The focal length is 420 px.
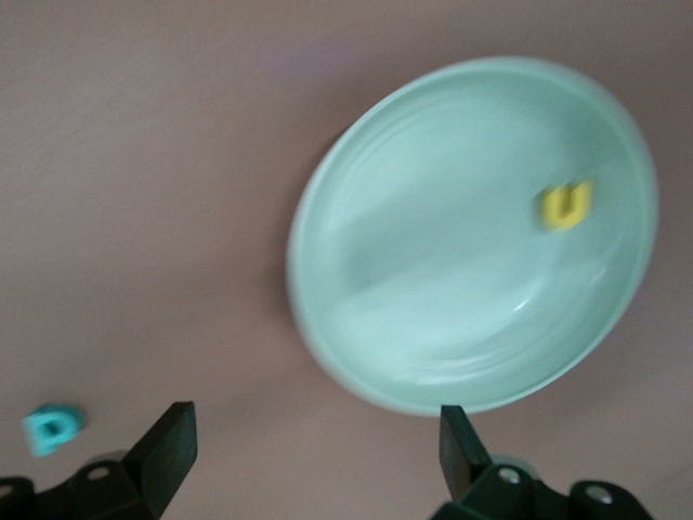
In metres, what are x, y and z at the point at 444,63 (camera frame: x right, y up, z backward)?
(0.048, 0.100, -0.210)

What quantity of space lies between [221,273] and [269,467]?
0.148 metres

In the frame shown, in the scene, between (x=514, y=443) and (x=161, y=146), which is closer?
(x=161, y=146)

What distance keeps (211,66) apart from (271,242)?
0.301ft

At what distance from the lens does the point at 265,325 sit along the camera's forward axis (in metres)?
0.250

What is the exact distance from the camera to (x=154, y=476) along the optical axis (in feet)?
0.387

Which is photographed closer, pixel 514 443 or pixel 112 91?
pixel 112 91

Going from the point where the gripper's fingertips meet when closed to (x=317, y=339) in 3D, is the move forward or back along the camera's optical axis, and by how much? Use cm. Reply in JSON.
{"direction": "forward", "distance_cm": 6.8}

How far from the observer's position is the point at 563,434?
1.024 ft

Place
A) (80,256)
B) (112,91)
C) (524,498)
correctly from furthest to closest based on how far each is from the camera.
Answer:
(80,256) → (112,91) → (524,498)

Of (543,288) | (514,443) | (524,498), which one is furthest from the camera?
(514,443)

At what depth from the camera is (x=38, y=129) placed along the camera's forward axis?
0.199m

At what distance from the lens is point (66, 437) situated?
0.832 ft

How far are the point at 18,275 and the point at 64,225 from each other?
0.040 metres

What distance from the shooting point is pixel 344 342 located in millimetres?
246

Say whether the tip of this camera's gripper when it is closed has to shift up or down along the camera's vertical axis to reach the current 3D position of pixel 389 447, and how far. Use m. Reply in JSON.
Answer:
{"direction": "down", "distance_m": 0.072}

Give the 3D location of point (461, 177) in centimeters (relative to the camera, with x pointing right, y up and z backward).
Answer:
(6.1, 4.6, -22.8)

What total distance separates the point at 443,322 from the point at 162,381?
0.177m

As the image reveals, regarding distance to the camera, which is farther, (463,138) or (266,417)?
(266,417)

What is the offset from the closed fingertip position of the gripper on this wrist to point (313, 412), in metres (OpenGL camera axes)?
(-0.013, -0.040, -0.113)

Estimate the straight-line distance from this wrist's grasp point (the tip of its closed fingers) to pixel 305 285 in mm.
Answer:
78

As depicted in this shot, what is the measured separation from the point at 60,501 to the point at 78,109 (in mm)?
173

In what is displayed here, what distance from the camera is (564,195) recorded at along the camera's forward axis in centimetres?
23.4

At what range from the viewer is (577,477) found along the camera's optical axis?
33.1cm

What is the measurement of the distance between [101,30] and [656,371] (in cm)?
39.7

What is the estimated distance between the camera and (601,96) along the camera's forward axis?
0.735 ft

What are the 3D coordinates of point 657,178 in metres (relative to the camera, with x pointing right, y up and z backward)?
(0.182, 0.049, -0.245)
